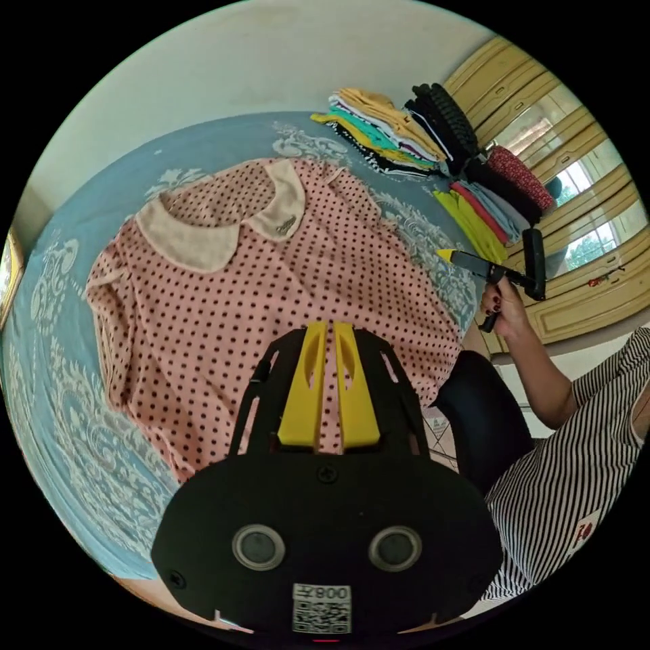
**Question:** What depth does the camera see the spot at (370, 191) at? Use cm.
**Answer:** 45 cm.

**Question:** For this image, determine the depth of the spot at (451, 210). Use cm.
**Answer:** 59 cm.

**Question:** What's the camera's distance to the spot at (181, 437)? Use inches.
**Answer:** 8 in.

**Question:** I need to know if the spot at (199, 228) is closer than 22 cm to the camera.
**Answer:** No.

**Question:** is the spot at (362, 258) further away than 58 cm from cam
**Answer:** No.

